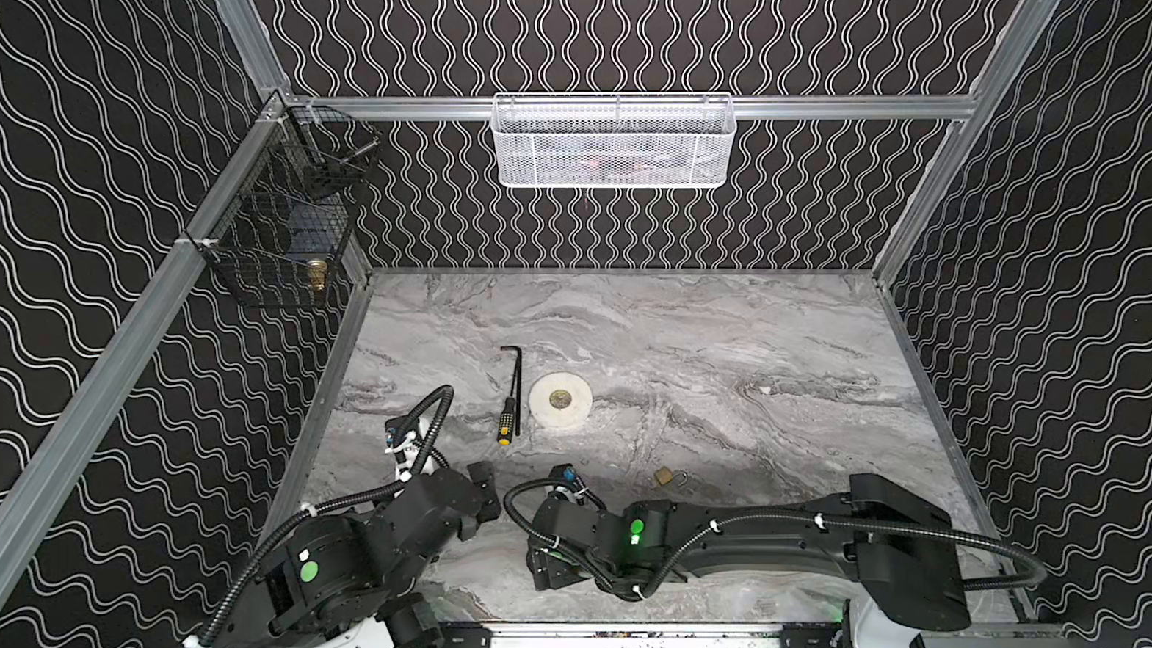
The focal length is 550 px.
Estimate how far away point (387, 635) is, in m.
0.64
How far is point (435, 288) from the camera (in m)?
1.19
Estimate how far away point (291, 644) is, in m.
0.45
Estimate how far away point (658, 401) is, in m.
1.02
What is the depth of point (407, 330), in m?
1.13
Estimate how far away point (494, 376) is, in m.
1.05
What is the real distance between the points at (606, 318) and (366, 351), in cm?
48.5
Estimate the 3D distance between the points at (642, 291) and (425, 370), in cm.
47.9
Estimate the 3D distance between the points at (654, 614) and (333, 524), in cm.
50.0
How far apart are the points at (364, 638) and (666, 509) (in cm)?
38.2
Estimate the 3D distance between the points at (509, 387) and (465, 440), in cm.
12.9
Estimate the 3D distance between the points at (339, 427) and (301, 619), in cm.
60.0
